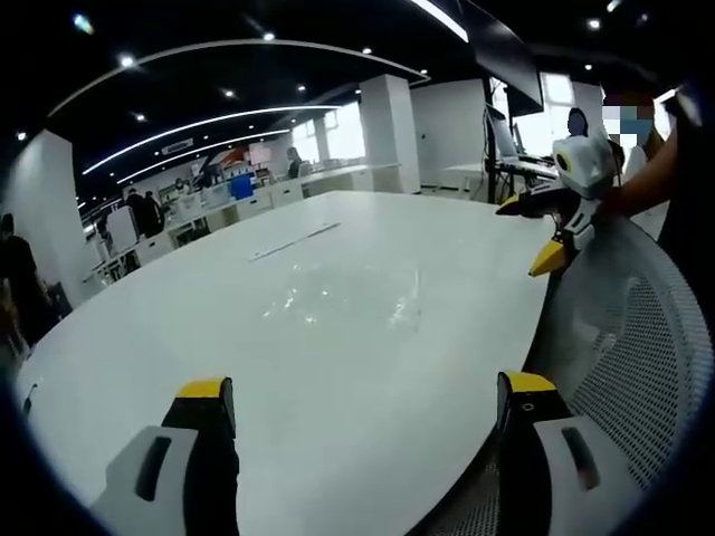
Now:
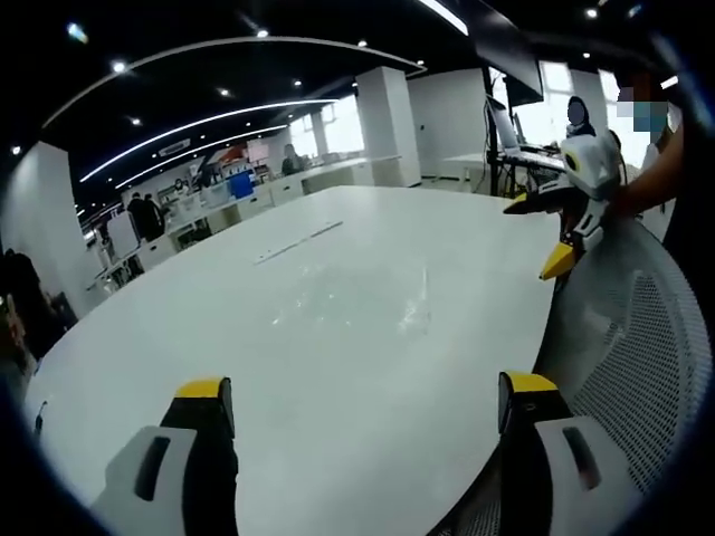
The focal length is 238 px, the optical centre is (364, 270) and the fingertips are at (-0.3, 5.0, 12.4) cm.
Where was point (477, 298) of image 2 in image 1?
[469, 298]
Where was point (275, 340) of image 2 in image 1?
[269, 336]
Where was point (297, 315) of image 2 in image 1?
[292, 313]
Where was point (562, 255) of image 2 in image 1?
[552, 251]
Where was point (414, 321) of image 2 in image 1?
[404, 318]
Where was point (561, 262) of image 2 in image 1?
[551, 259]
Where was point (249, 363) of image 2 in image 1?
[244, 361]
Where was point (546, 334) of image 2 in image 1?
[538, 332]
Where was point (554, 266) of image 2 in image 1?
[544, 262]
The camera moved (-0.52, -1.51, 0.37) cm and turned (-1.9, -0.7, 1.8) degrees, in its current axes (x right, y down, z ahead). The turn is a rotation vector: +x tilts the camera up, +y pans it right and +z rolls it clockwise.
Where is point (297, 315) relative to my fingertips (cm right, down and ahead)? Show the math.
Match in image 1: (292, 313)
Lens distortion: small
Without the rotation = (292, 313) rotated by (1.9, 0.7, -1.8) degrees = (297, 307)
Shift in y = 307 - 315 = -8 px, too small to triangulate
Depth by eye ≈ 35.6 cm
Right of the camera ≈ -10.5 cm
Down from the camera ≈ 7.0 cm
Offset = (right, down, depth) - fingertips = (-10.5, 7.0, 35.6) - (-0.3, 5.0, 12.4) = (-10.2, 2.0, 23.2) cm
Between the fingers? no
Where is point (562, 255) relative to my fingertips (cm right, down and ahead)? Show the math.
Match in image 1: (552, 251)
Lens distortion: too large to triangulate
Depth by eye ≈ 18.9 cm
Right of the camera ≈ 21.2 cm
Down from the camera ≈ -1.6 cm
Offset = (right, down, depth) - fingertips = (21.2, -1.6, 18.9) - (-0.3, 5.0, 12.4) = (21.5, -6.6, 6.5) cm
Between the fingers? no
